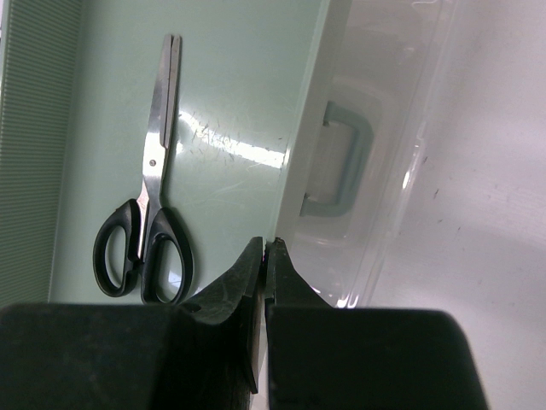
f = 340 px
Is the green handle located at (356, 163) nearer to the camera than point (178, 26), or the other way round?
Closer: point (178, 26)
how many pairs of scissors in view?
One pair
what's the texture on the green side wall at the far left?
Fine ribbed lines
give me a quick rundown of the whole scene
A pair of scissors with black handles lies open-side down on the pale green floor of a drawer or bin. To the right is a clear plastic front with a grey-green handle, and beyond it a plain light surface. Dark gripper fingers come in from the bottom edge, near the edge of the bin.
Depth check: which is nearer the camera, point (436, 259) or point (158, 69)?
Looks like point (158, 69).
